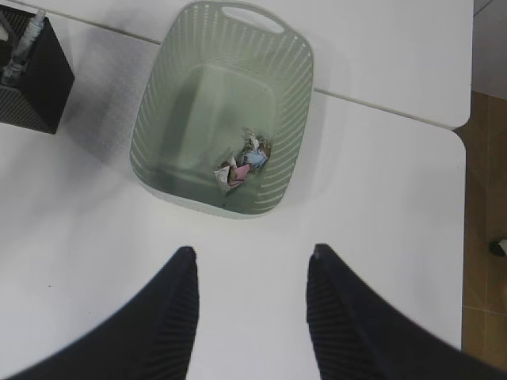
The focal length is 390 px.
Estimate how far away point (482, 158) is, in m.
1.419
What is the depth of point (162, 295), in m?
0.088
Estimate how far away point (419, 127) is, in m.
0.519
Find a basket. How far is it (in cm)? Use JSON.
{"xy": [223, 111], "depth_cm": 46.7}
